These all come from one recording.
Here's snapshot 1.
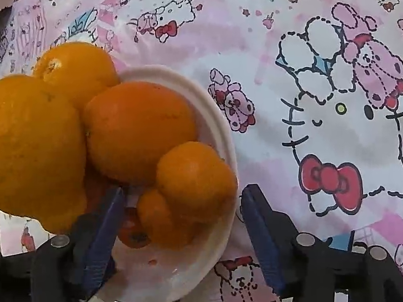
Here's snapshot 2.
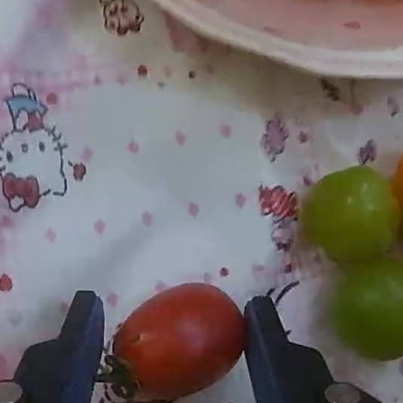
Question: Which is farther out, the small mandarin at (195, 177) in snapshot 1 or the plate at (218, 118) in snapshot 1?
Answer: The plate.

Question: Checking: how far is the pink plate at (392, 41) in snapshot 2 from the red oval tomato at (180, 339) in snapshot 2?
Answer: Around 13.5cm.

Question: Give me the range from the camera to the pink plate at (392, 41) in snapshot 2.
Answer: Around 15.7cm.

